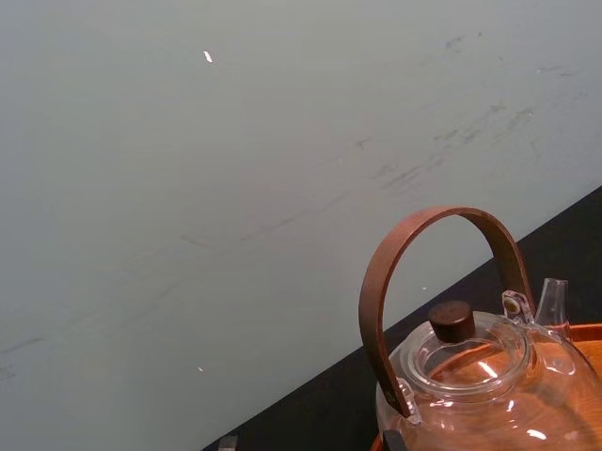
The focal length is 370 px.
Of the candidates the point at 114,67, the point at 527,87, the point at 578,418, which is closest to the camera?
the point at 578,418

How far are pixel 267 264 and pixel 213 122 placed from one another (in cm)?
16.1

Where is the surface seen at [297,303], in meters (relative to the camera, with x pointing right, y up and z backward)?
(-0.008, -0.090, -0.435)

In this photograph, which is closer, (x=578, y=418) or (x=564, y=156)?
(x=578, y=418)

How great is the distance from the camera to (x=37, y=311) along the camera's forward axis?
0.365 m

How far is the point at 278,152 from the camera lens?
39.7cm

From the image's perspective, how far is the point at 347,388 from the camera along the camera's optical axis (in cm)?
40.2

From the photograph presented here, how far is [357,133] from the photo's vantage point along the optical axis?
41.6cm

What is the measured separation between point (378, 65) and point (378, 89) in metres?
0.026

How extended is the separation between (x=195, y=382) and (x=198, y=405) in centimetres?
3.1

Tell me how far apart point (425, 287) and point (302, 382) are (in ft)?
0.635

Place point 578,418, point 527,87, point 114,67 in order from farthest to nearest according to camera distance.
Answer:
point 527,87
point 114,67
point 578,418

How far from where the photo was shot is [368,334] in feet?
0.680

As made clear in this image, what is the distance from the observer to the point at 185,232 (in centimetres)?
38.7

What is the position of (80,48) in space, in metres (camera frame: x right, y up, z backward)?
(-0.202, 0.161, -0.334)

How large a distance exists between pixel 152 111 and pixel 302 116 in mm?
149

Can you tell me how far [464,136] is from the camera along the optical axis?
0.452 metres

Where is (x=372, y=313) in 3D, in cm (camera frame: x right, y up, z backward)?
(3.7, -4.8, -20.2)

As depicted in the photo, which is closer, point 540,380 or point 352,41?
point 540,380

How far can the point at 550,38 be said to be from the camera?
45.3cm

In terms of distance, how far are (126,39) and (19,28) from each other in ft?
0.281

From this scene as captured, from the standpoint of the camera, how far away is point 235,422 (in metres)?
0.445

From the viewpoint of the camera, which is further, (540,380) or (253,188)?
(253,188)
